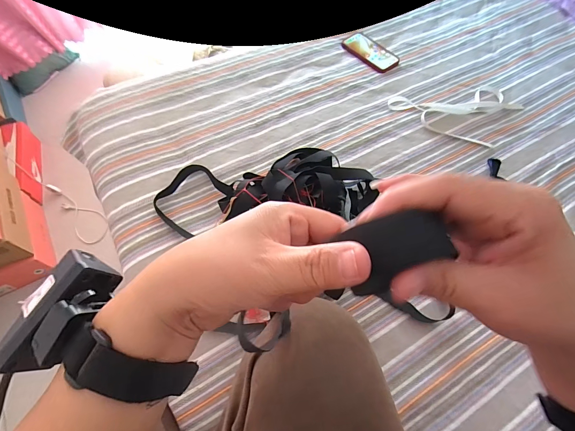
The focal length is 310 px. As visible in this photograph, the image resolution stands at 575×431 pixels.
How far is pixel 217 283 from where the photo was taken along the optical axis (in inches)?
6.25

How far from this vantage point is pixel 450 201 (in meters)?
0.144

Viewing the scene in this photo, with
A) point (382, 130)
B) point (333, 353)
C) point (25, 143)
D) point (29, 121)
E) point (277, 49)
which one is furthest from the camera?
point (29, 121)

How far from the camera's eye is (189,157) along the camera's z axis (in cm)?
68.7

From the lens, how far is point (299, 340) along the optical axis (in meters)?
0.361

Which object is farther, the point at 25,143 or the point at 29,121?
the point at 29,121

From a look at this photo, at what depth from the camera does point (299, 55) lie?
86.7cm

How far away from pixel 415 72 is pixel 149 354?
93.4cm

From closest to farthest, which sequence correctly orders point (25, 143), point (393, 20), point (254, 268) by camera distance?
point (254, 268)
point (393, 20)
point (25, 143)

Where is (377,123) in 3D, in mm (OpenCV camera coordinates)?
(217, -224, 750)

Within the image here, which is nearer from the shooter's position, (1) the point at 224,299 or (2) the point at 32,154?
(1) the point at 224,299

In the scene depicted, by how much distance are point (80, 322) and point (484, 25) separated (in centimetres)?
126.8

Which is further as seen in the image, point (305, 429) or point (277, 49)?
point (277, 49)

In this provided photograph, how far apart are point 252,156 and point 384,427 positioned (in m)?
0.553

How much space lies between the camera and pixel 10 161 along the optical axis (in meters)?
1.192

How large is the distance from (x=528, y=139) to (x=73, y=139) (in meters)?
1.092

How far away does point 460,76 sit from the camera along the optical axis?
85.6cm

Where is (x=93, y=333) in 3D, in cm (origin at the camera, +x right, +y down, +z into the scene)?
(-10.1, 6.2, 16.1)

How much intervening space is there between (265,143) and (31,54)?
152.6cm

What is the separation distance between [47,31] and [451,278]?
2087 millimetres

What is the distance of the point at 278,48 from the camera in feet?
2.913

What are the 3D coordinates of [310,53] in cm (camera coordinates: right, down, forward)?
(6.4, -45.8, 87.3)

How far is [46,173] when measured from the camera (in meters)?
1.310
